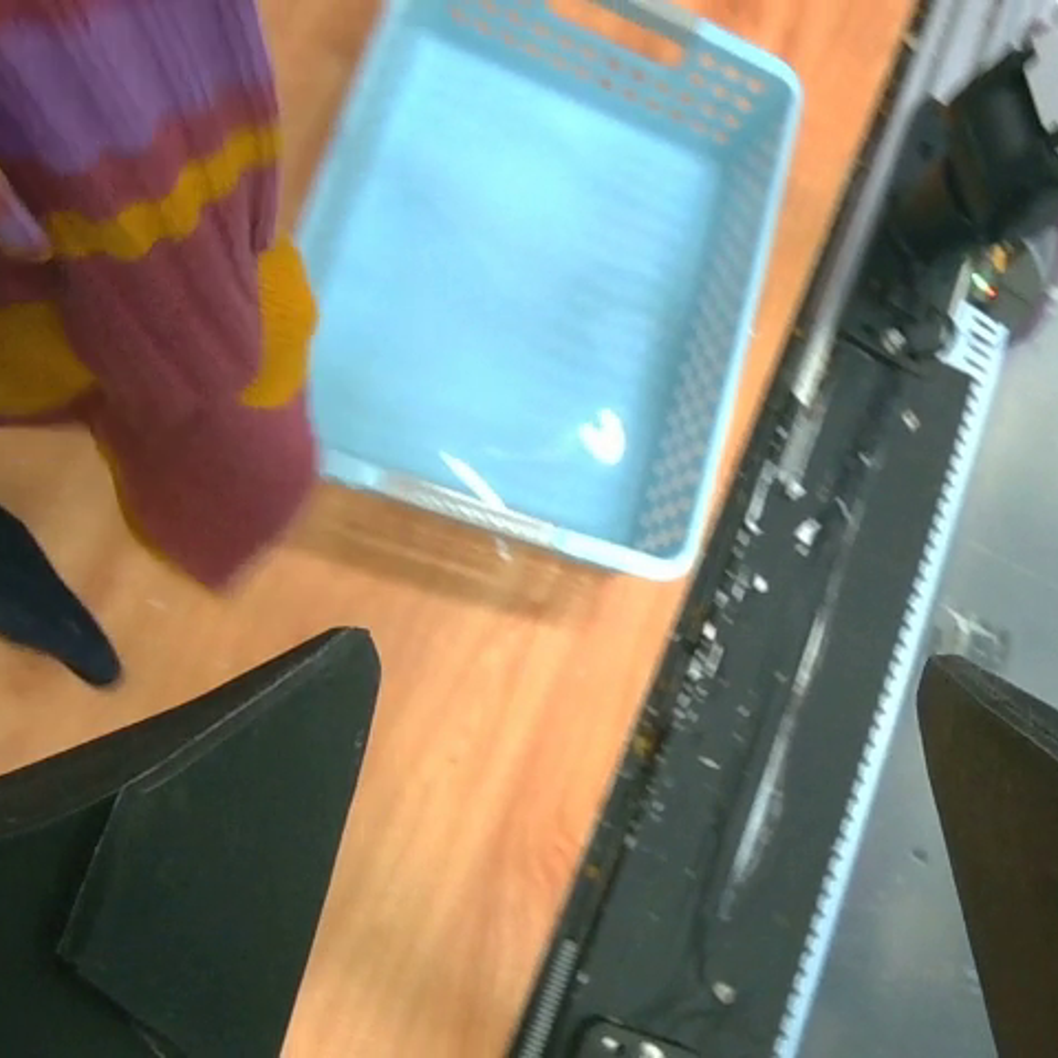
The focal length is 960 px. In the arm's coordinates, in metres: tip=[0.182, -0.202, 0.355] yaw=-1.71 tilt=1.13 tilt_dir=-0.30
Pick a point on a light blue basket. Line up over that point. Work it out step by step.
Light blue basket: pixel (534, 230)
Spot straight below the gripper: (423, 723)
Gap right in the image ≈ 0.040 m
Gap up in the image ≈ 0.273 m
Image right, in the arm's axes = (cos(yaw), sin(yaw)) = (cos(-1.71), sin(-1.71)) = (-0.139, -0.990)
Image up, in the arm's axes = (-sin(yaw), cos(yaw)) = (0.990, -0.139)
Move = gap right * image right + gap up * image up = 0.040 * (-0.139, -0.990) + 0.273 * (0.990, -0.139) = (0.265, -0.078) m
New position = tip + move = (0.182, -0.202) + (0.265, -0.078) = (0.447, -0.280) m
Distance to move = sqrt(0.265^2 + (-0.078)^2) = 0.276 m
Lined up before moving (within 0.02 m)? 0.276 >= 0.02, so no
